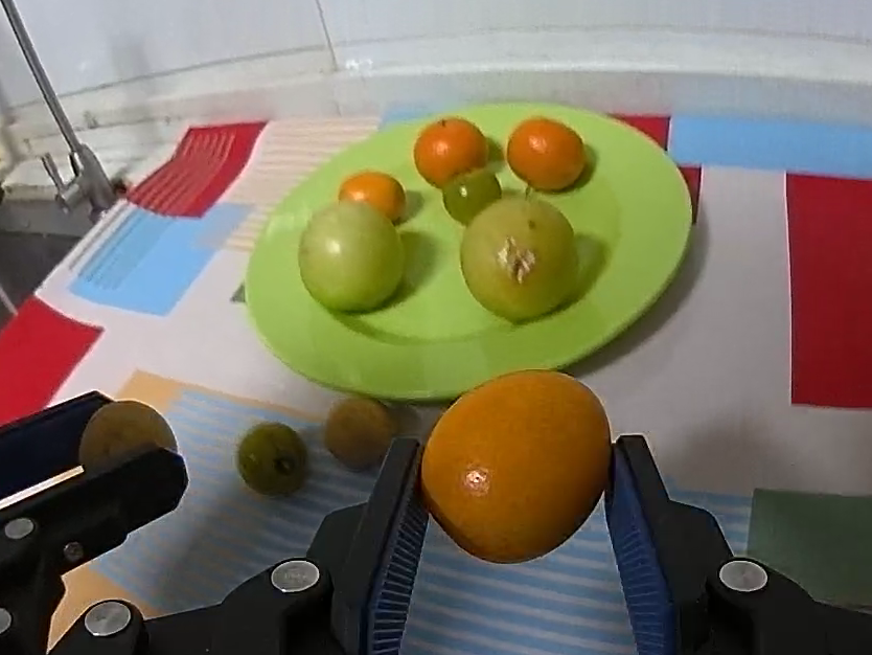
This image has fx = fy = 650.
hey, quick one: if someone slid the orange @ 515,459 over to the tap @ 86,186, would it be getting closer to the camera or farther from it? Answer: Farther.
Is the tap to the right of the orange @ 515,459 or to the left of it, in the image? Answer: Left.
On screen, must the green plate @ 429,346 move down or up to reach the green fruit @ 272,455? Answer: Down.
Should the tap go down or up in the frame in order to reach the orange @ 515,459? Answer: Down.
